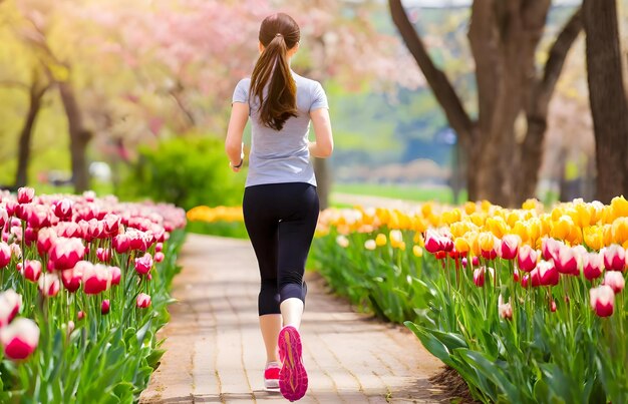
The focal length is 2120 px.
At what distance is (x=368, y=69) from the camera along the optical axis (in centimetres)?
5503

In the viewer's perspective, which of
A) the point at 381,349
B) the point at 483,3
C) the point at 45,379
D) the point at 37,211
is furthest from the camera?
the point at 483,3

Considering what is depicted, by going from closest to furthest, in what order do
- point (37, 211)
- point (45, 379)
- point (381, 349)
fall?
point (45, 379), point (37, 211), point (381, 349)

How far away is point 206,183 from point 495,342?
3899 centimetres

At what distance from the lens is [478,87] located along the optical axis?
26.4m

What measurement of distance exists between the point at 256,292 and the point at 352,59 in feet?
102

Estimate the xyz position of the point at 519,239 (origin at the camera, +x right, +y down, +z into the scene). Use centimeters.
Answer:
(91, 16, 934)

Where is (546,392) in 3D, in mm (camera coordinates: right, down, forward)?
(865, 710, 7875)

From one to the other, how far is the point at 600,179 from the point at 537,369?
1029 centimetres

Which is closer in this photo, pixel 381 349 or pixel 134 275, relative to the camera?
pixel 134 275

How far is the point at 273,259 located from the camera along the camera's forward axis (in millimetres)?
10820

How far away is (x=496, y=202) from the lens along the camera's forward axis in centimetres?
2617

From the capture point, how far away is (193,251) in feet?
112

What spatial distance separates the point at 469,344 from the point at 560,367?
5.31 feet

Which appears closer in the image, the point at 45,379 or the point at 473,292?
the point at 45,379

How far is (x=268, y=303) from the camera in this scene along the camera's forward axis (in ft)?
35.8

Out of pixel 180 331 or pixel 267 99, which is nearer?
pixel 267 99

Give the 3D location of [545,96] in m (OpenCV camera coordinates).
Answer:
(3.29, -1.50, 30.09)

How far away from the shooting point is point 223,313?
738 inches

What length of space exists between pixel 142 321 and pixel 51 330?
2818mm

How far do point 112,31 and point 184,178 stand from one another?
7.97m

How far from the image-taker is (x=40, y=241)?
27.0 feet

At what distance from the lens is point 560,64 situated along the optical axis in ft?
98.9
